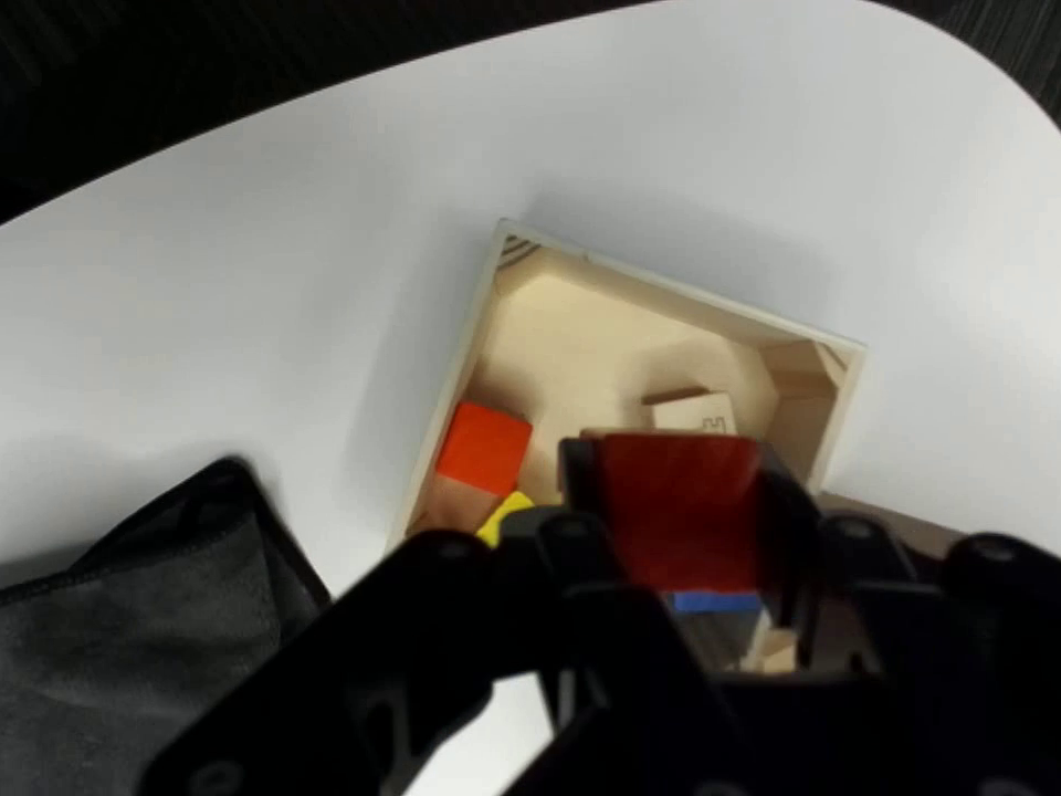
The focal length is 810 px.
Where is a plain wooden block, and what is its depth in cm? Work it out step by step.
Location: (702, 412)
Edges: (650, 414), (733, 414)
Size in pixels = 733 - 650 = 83 px
Real size ≈ 3.1 cm
Distance from the camera = focal length · real size / size in pixels = 810 · 3.1 / 83 = 30.3 cm
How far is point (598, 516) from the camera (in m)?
0.143
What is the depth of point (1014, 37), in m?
1.118
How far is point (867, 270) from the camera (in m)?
0.335
